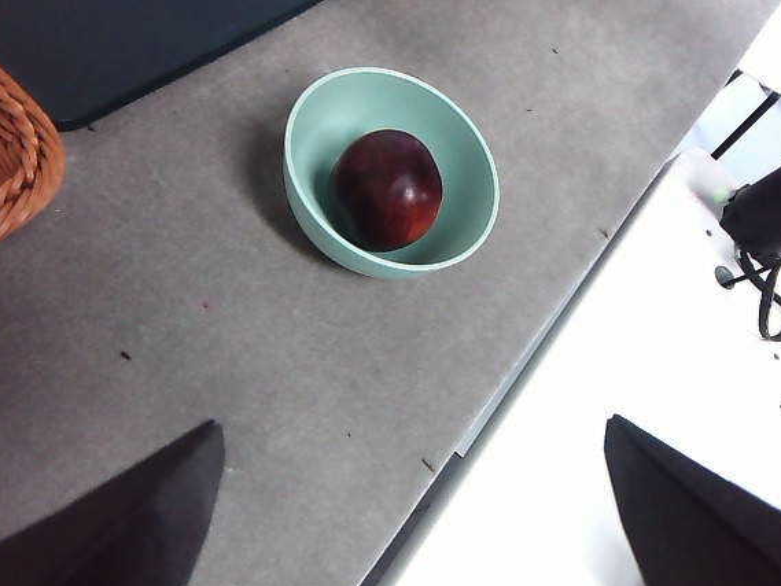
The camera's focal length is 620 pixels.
Held up at the same distance, which would hide a larger area of the wall behind it, the teal bowl near (346, 104) or the plum?
the teal bowl
A person stands in front of the camera, facing it. Which of their hands, left or right, is nearer to the wicker basket near (14, 146)?
right
If you resized a life-size image of the teal bowl near (346, 104) to match the actual dimensions of the plum, would you be shrinking it?
yes
